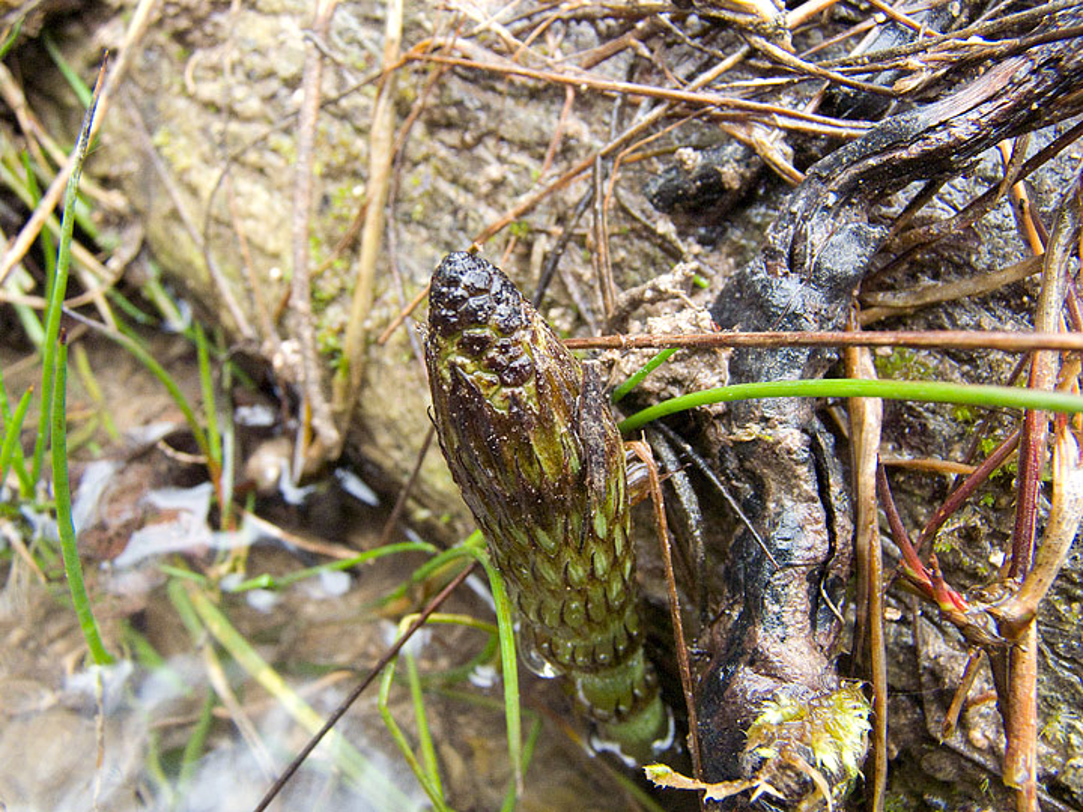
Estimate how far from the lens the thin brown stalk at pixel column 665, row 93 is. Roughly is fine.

About 0.10m.

